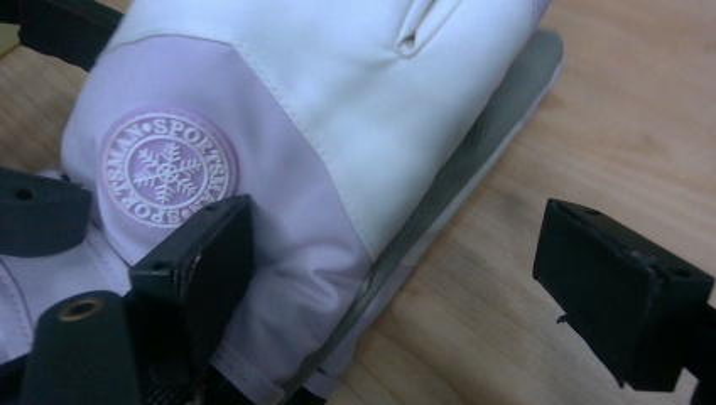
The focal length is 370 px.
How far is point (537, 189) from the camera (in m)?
0.130
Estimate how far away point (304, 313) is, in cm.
9.1
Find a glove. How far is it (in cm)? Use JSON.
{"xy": [301, 105], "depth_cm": 9.3}
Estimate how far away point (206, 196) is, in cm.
8.8
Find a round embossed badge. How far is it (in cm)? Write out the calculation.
Location: (168, 164)
Edge pixels: (110, 195), (218, 131)
Size in pixels = sqrt((218 - 110)**2 + (195 - 131)**2) = 126 px
Actual size ~ 3.1 cm
Depth = focal length * actual size / size in pixels = 370 * 3.1 / 126 = 9.1 cm
